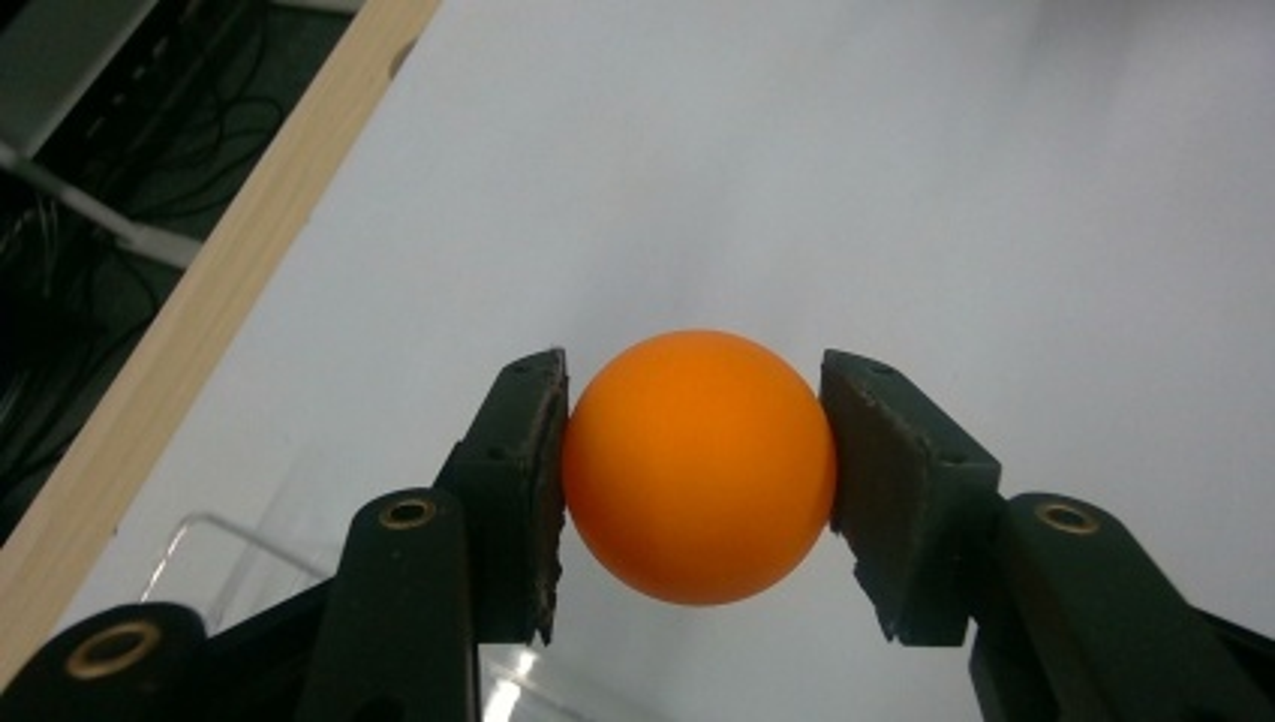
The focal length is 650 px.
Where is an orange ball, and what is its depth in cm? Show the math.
Pixel: (696, 443)
Edge pixels: (563, 467), (834, 467)
Apparent size = 834 - 563 = 271 px
True size: about 3.2 cm
Distance = focal length * true size / apparent size = 650 * 3.2 / 271 = 7.7 cm
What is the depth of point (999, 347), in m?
0.27
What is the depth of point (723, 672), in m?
0.25
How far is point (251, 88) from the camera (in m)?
1.54
